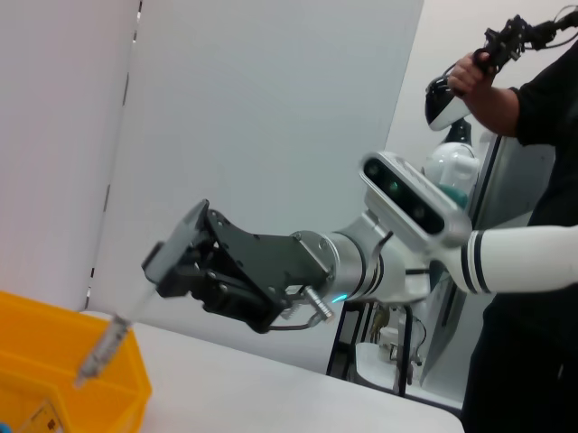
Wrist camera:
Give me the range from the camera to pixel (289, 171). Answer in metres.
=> It's about 0.825 metres away.
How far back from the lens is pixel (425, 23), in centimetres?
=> The depth is 221.6 centimetres.
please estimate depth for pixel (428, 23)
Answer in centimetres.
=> Maybe 221.4 centimetres.
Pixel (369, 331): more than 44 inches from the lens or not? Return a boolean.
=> True
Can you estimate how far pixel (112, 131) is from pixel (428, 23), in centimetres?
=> Close to 174.4 centimetres.
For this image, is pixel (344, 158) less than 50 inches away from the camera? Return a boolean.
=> True
